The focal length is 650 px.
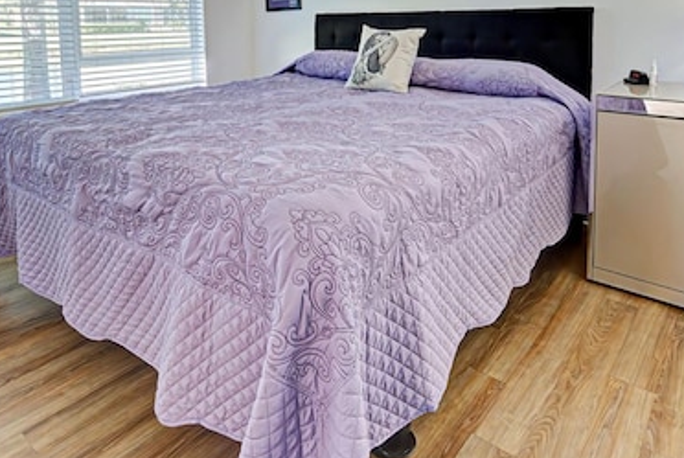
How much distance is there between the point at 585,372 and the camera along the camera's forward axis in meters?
1.91

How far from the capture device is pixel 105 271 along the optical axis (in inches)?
69.9

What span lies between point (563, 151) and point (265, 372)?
5.81 feet

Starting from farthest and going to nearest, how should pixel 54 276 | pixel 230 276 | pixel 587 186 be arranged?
pixel 587 186, pixel 54 276, pixel 230 276

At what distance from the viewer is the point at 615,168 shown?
2.37 meters

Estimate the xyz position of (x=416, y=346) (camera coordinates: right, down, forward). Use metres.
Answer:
(0.16, 0.26, 1.41)

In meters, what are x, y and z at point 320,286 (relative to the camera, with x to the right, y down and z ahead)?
(-0.04, 0.11, 1.20)

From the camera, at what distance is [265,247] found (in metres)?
1.29

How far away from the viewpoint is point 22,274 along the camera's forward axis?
7.26ft

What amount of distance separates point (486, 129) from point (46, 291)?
1524 mm

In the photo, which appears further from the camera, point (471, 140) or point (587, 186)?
point (587, 186)

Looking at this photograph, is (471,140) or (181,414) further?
(471,140)

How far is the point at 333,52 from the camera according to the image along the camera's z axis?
3.58 metres

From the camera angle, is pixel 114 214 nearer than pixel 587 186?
Yes

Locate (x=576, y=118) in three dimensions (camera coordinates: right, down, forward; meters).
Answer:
(0.96, -0.45, 2.62)

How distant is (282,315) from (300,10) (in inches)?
137

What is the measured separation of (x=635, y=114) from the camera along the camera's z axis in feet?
7.50

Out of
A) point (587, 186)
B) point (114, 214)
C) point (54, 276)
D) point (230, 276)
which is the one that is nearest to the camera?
point (230, 276)

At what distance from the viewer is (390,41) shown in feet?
10.0

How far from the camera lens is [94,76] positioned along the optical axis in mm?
3920

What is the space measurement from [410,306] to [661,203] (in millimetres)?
1331

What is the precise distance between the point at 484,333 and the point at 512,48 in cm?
163

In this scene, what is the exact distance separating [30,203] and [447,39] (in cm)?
221
